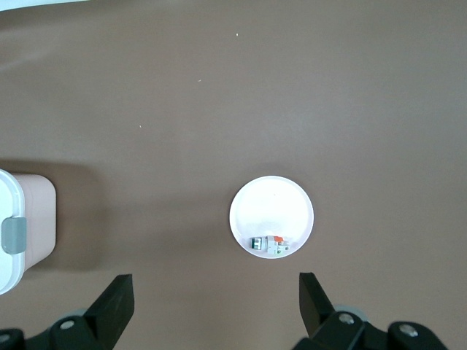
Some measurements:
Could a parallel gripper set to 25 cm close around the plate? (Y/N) Y
